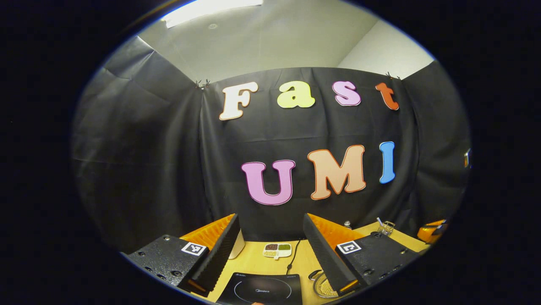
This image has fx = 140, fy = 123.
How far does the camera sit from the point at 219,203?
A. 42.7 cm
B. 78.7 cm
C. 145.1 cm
B
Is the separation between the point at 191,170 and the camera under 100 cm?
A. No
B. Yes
B
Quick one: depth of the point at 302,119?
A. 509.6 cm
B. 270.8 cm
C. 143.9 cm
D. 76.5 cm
D
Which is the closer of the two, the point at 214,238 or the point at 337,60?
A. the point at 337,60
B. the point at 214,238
B
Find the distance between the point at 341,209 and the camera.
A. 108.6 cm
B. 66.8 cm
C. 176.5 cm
B
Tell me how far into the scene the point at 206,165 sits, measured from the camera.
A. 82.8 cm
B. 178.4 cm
A
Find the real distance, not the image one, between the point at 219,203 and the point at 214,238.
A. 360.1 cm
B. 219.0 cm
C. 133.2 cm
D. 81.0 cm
D
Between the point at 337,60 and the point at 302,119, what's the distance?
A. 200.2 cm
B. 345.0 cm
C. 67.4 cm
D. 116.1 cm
A
